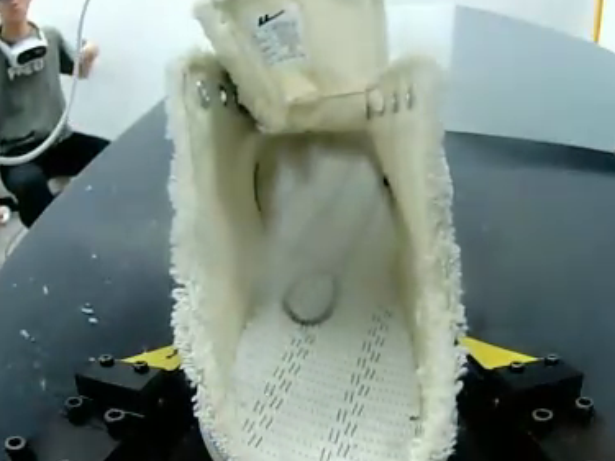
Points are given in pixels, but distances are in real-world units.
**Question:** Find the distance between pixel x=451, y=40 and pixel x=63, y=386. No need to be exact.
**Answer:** Around 0.40 m

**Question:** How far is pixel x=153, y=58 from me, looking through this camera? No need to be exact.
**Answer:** Around 1.36 m

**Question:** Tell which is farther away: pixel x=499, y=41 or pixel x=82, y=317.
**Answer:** Pixel x=499, y=41

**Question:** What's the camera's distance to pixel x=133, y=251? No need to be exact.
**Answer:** Around 0.18 m

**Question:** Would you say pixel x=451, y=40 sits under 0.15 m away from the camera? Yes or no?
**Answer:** No

